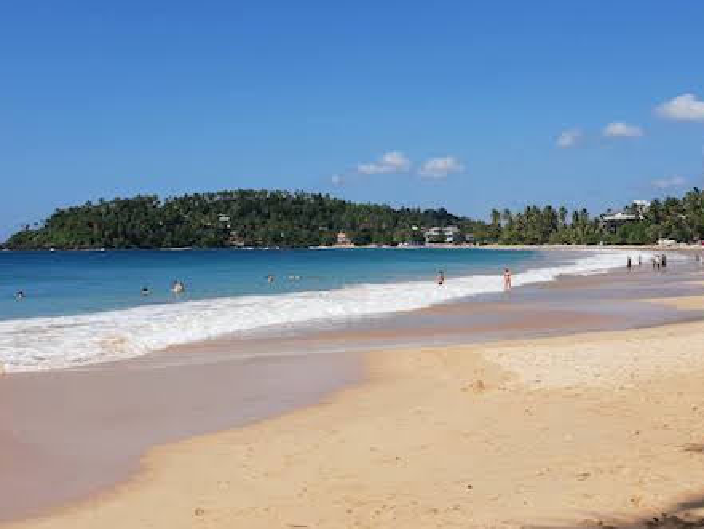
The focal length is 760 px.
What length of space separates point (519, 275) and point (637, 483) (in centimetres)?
5807

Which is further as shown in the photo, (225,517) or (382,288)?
(382,288)

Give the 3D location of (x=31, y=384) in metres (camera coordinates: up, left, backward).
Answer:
(-2.36, 6.33, -15.02)

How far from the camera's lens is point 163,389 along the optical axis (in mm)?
14392

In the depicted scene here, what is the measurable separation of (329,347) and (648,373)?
8.76m

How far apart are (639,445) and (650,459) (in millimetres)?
703

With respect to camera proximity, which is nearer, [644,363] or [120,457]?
[120,457]

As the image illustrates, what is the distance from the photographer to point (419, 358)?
17365mm

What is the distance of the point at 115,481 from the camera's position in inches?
339

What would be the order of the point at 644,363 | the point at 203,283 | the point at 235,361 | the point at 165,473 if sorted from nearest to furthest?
the point at 165,473, the point at 644,363, the point at 235,361, the point at 203,283

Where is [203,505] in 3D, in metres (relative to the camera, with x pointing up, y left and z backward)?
(-2.36, 1.46, -7.54)

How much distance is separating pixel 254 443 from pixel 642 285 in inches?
1646

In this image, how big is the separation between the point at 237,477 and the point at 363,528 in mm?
2471

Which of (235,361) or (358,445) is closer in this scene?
(358,445)

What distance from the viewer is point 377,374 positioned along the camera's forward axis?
15.5 metres

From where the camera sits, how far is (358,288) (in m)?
49.1

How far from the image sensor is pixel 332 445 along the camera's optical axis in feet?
31.8

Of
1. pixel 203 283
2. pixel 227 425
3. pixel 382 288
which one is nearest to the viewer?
pixel 227 425

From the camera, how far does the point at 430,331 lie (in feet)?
78.3

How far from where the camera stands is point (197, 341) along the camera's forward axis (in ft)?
72.5

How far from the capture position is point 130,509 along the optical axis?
25.0ft

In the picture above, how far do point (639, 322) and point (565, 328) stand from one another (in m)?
3.18

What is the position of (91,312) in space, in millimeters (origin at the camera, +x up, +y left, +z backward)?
(-2073, 11261, -32833)
